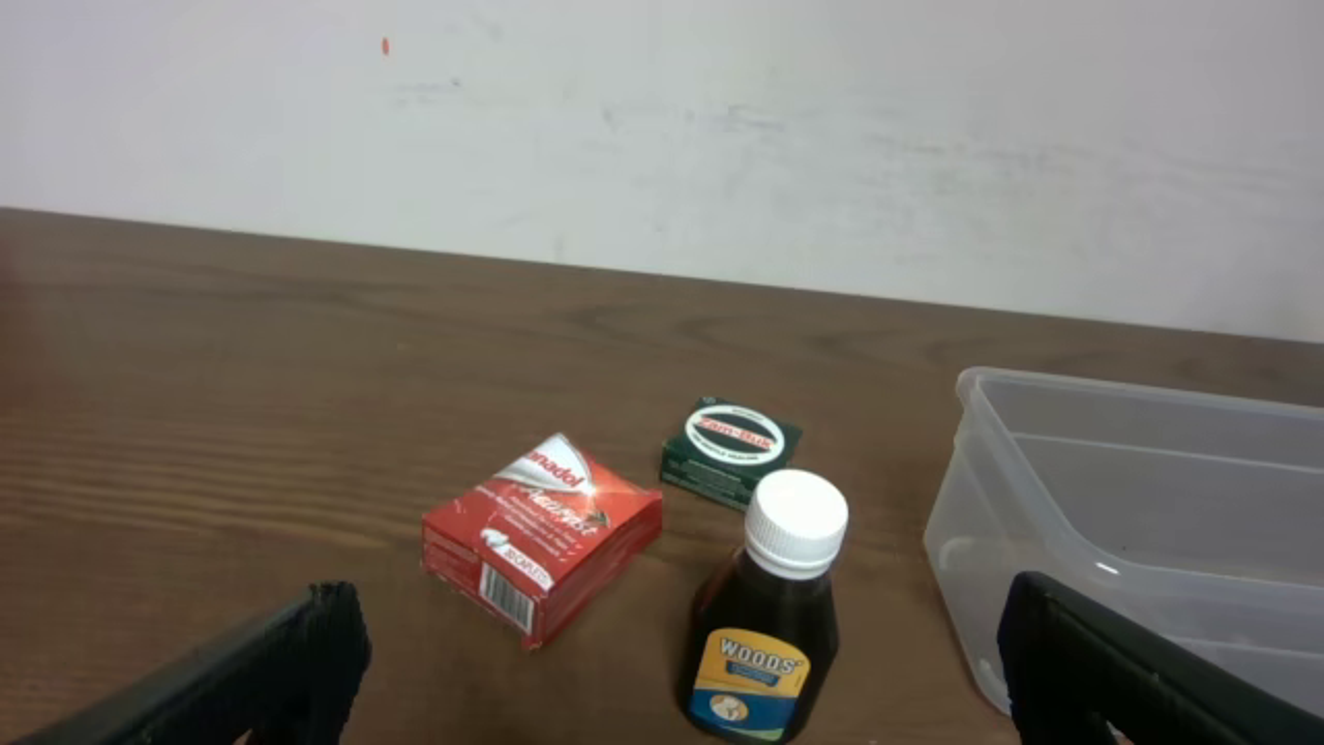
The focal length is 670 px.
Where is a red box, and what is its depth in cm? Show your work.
Pixel: (530, 541)
Edges: (469, 595), (601, 467)
Apparent span = sqrt((601 - 469)**2 + (595 - 467)**2) = 184 px
Physical span ~ 8.1 cm
Depth = focal length * physical span / apparent span = 670 * 8.1 / 184 = 29.5 cm
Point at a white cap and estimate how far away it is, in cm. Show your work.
Pixel: (797, 514)
Edges: (780, 576), (809, 473)
Apparent span = sqrt((809 - 780)**2 + (576 - 473)**2) = 107 px
Physical span ~ 3.4 cm
Depth = focal length * physical span / apparent span = 670 * 3.4 / 107 = 21.3 cm
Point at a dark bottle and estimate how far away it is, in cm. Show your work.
Pixel: (760, 644)
Edges: (697, 592), (835, 620)
Apparent span = sqrt((835 - 697)**2 + (620 - 592)**2) = 141 px
Physical span ~ 4.8 cm
Depth = focal length * physical span / apparent span = 670 * 4.8 / 141 = 22.8 cm
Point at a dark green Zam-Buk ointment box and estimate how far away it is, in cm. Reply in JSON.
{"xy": [733, 445], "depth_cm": 37.0}
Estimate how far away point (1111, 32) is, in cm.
51.4
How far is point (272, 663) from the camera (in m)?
0.075
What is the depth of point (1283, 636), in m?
0.217
